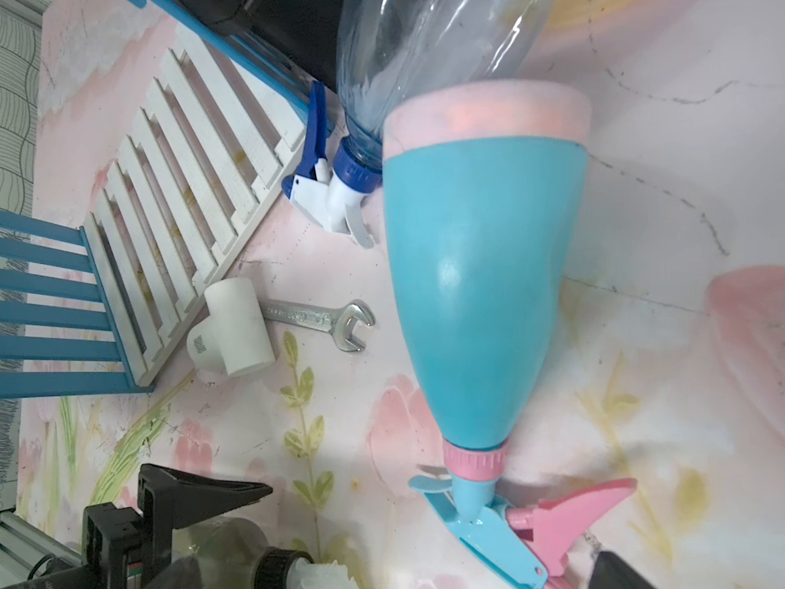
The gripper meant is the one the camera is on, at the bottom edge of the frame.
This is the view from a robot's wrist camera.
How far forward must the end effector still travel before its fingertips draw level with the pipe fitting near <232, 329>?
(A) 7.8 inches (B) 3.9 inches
A
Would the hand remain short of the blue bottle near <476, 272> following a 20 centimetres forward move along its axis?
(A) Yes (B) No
B
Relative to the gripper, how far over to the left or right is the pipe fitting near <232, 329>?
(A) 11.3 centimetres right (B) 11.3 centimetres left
B
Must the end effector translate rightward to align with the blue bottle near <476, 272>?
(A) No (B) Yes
B
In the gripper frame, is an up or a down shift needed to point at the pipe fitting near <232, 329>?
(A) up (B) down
B
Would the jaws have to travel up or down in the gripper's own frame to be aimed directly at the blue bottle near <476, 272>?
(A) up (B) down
A
